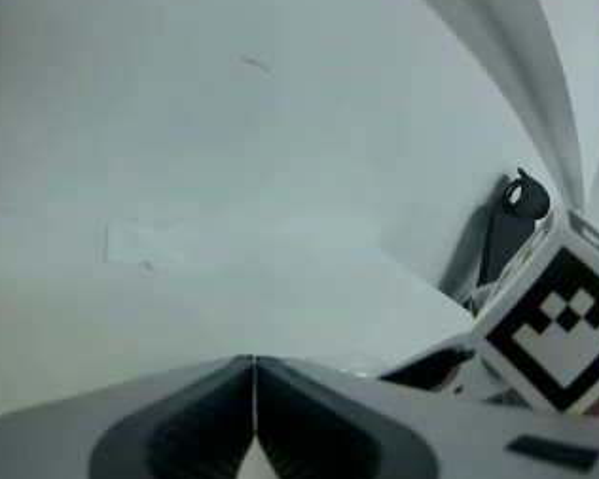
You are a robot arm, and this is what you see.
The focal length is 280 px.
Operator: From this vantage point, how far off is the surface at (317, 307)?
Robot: The camera is 37.1 cm from the surface at (317, 307).
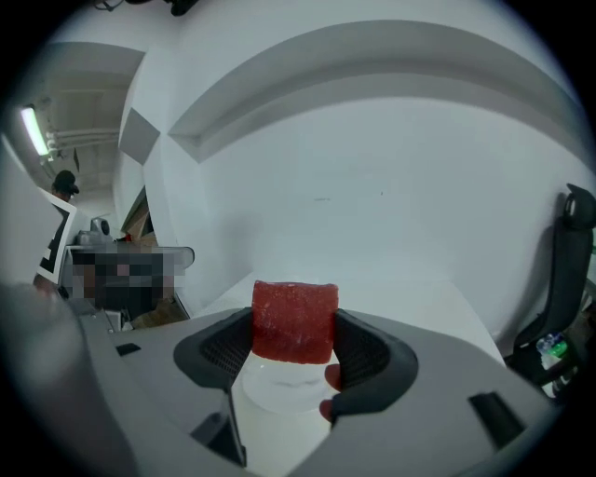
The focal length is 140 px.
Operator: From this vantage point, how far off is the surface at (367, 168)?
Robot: The camera is 34.1 cm from the surface at (367, 168).
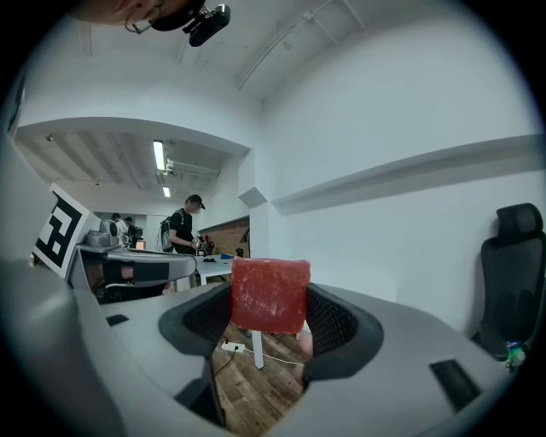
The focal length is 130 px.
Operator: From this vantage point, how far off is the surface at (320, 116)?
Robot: The camera is 88.4 cm from the surface at (320, 116).
